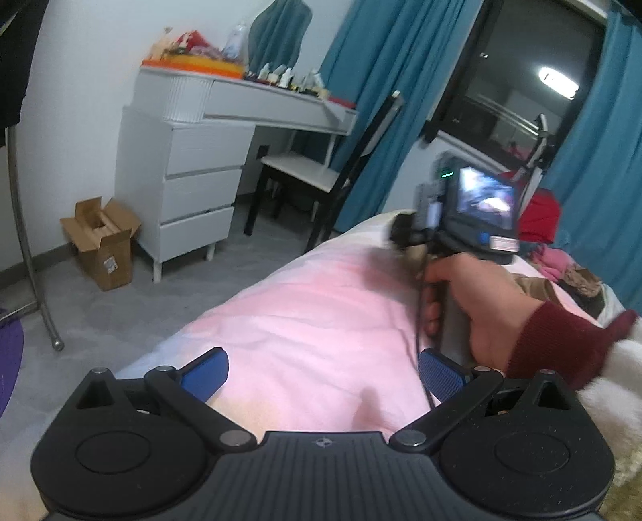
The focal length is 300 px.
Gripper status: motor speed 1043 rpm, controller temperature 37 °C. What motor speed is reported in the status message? 1043 rpm.
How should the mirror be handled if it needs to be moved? The mirror should be held securely by its edges and moved slowly, as its glass could break if it is knocked or dropped.
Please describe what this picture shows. The picture shows a bedroom with a pink-covered bed, a white dressing table with a mirror, a chair, an open cardboard box and blue curtains, while a person's hand holds a device with a lit screen above the bed and a black gripper appears in the foreground.
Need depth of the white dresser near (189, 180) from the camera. 887 millimetres
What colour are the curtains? The curtains are blue with a teal tone.
